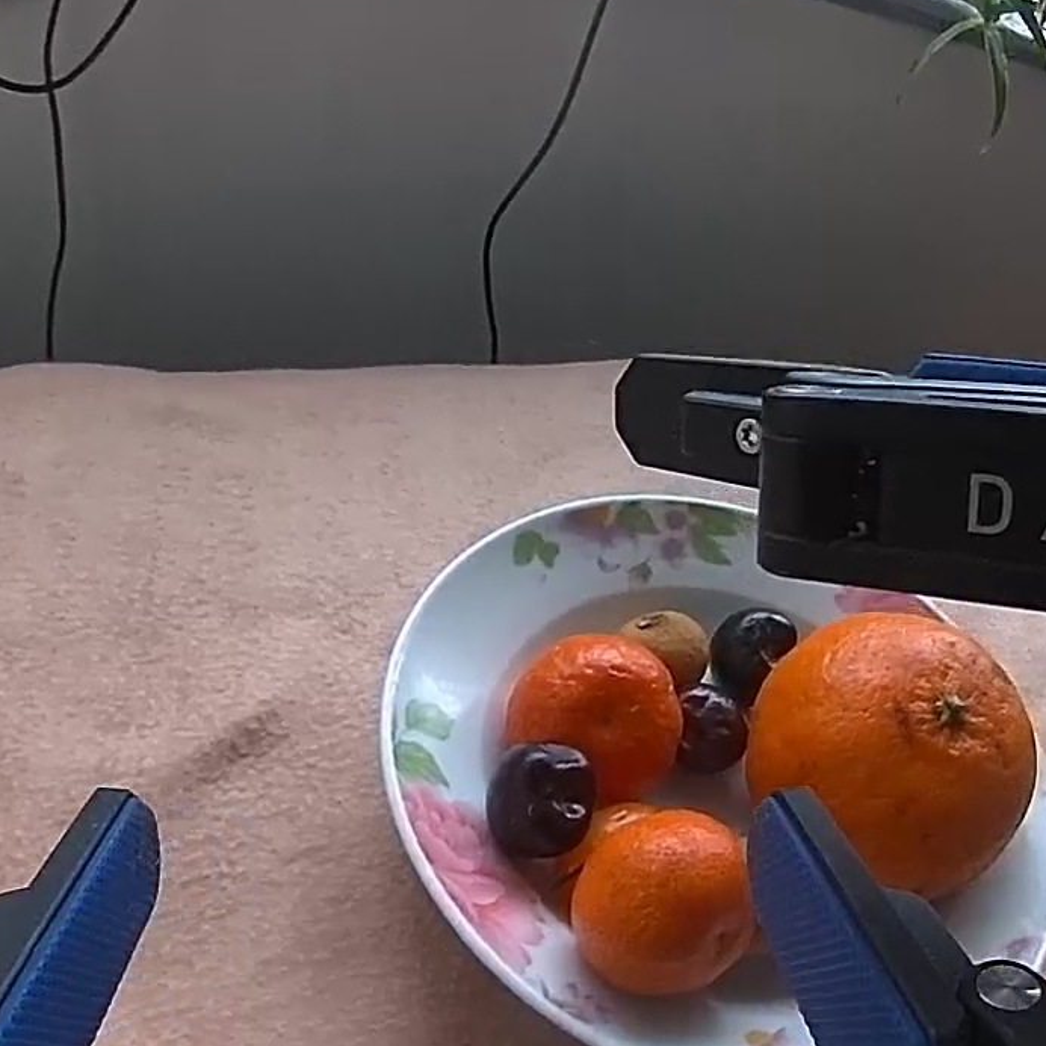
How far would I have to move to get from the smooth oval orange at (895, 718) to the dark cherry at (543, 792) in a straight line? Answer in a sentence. A straight line from the smooth oval orange at (895, 718) to the dark cherry at (543, 792) would be 0.078 metres long.
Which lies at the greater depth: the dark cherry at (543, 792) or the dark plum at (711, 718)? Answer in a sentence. When the dark cherry at (543, 792) and the dark plum at (711, 718) are compared by camera distance, the farther is the dark plum.
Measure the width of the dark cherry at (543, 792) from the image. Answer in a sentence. The dark cherry at (543, 792) is approximately 0.023 metres in width.
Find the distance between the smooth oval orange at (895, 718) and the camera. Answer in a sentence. The camera depth at the smooth oval orange at (895, 718) is 0.183 metres.
